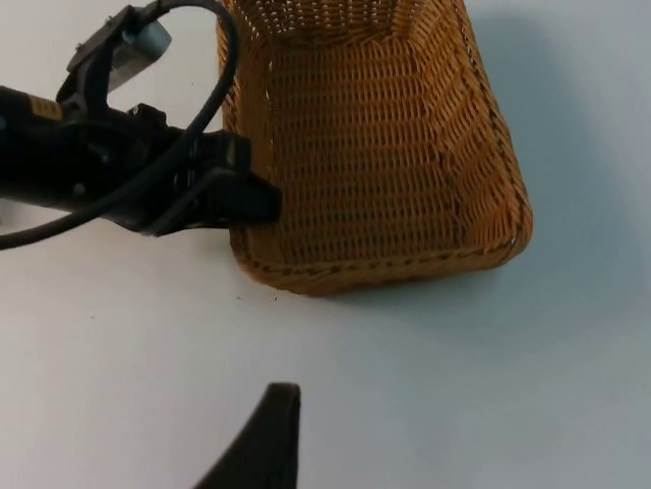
How far is pixel (117, 324) from where the picture was taken? (Unit: centimeters)
Approx. 44.9 centimetres.
Checking: how far is pixel (442, 255) from pixel (247, 112)? (Unit: centimeters)
Approx. 19.0 centimetres.
Estimate depth: pixel (360, 434). (Unit: centimeters)
Approx. 40.7 centimetres.
